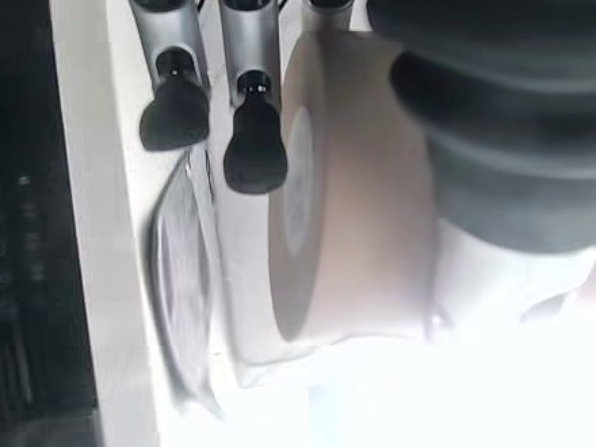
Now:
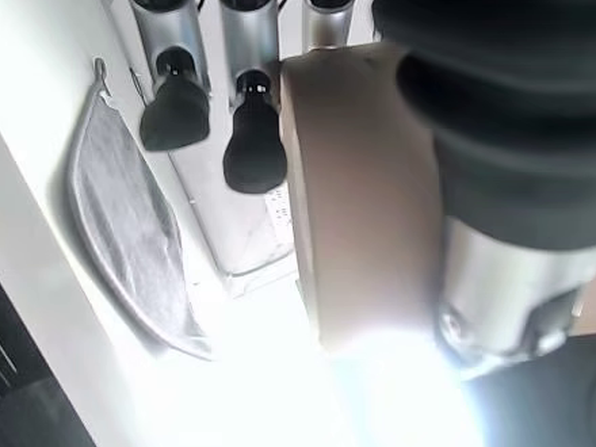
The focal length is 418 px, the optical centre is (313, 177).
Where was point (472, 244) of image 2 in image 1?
on the gripper
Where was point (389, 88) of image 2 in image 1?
on the gripper
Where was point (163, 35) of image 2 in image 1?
on the gripper
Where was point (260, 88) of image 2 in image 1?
on the gripper
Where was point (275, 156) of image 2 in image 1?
on the gripper
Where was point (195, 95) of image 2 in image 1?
on the gripper
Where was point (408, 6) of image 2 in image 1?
on the gripper
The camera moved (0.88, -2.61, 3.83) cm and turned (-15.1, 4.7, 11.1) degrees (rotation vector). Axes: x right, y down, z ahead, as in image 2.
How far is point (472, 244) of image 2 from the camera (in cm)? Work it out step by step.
In image 1: it moves with the camera, so can't triangulate
Estimated depth: about 7.2 cm
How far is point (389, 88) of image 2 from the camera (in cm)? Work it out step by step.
In image 1: it moves with the camera, so can't triangulate
Estimated depth: about 9.6 cm
